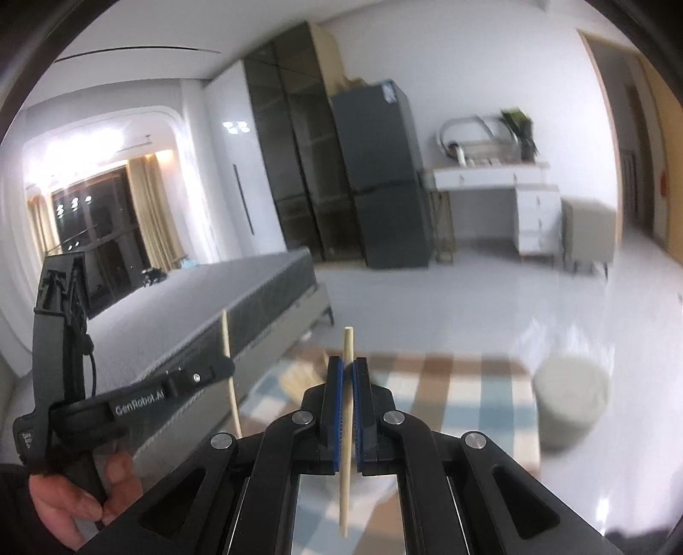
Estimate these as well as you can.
camera-to-white desk at (488, 177) distance: 1.4m
the dark fridge at (380, 179) observed depth: 1.7m
camera-to-pixel (395, 114) distance: 1.4m
